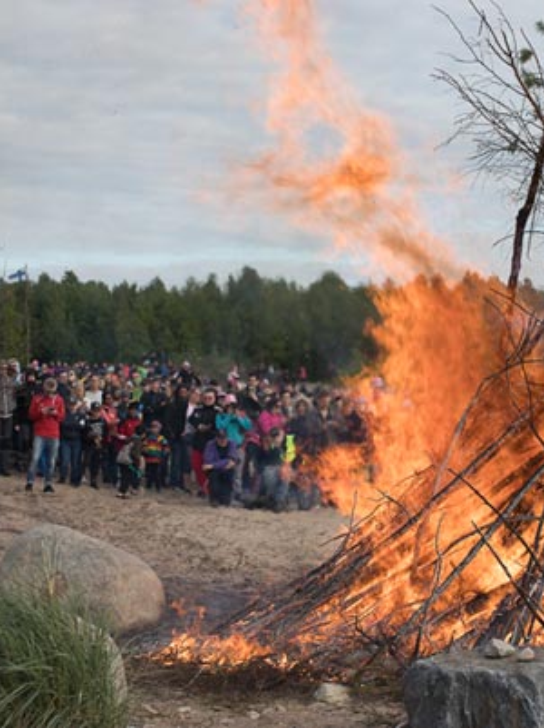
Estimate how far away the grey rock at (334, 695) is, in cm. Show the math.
Opposite edges: (314, 691), (350, 698)
Real size ≈ 23.6 cm
Size in the image = √((350 - 314)² + (698 - 691)²) = 37 px
Focal length ≈ 1090 px
Distance from the camera = focal length · real size / size in the image = 1090 · 23.6 / 37 = 695.2 cm
